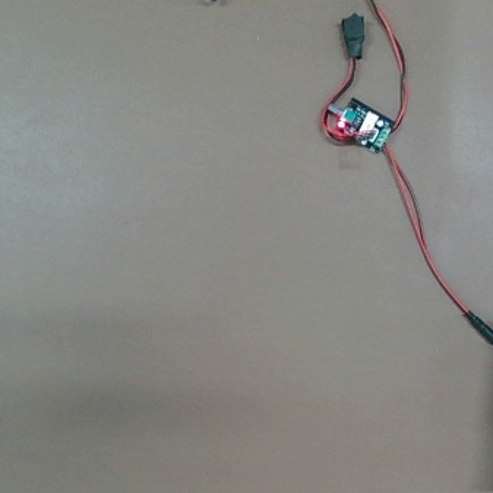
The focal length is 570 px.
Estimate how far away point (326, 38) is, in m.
0.548
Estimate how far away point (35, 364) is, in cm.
59.5
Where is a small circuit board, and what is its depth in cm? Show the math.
Pixel: (366, 125)
Opposite edges: (338, 110), (387, 139)
Span in pixels = √((387 - 338)² + (139 - 110)²) = 57 px
Real span ≈ 5.5 cm
Depth = focal length · real span / span in pixels = 570 · 5.5 / 57 = 55.0 cm
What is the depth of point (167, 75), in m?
0.552
